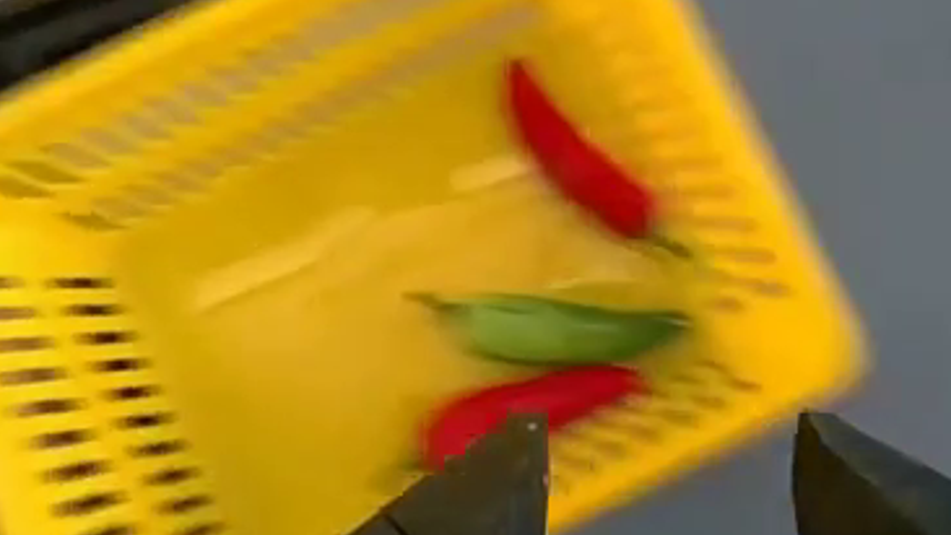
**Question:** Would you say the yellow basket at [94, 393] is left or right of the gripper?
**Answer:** left

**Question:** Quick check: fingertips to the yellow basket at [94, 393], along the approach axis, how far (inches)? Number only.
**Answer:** 2.8

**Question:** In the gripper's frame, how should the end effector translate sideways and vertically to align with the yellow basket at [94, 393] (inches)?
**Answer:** left by 4.8 / down by 1.0

